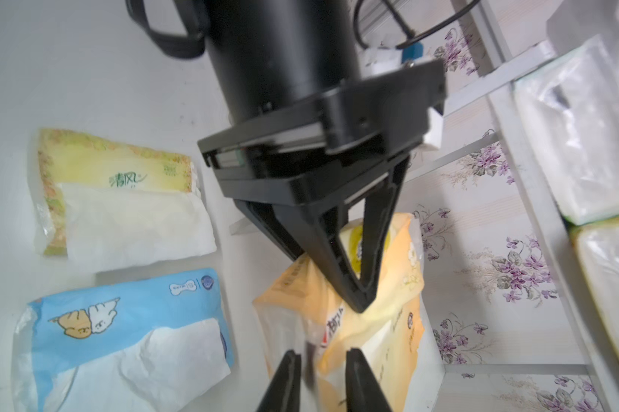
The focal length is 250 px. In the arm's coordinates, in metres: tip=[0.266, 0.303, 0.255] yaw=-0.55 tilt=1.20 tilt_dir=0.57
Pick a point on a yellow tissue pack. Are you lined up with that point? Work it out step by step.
Yellow tissue pack: pixel (301, 310)
Going straight down, the gripper lands at: (308, 363)
Offset right in the picture ≈ -0.006 m
Offset up in the picture ≈ 0.017 m
Picture right, in the arm's axes = (cos(yaw), sin(yaw)) = (cos(-0.55), sin(-0.55)) = (0.853, -0.523)
Picture up, in the arm's axes = (-sin(yaw), cos(yaw)) = (0.523, 0.853)
Move = offset right × picture right + offset up × picture up = -0.006 × (0.853, -0.523) + 0.017 × (0.523, 0.853) = (0.004, 0.018) m
Goal = tip + move = (0.266, 0.303) + (0.004, 0.018) = (0.270, 0.321) m
Length of the move = √(0.004² + 0.018²) = 0.018 m
Lined up (within 0.02 m)? 0.018 < 0.02, so yes
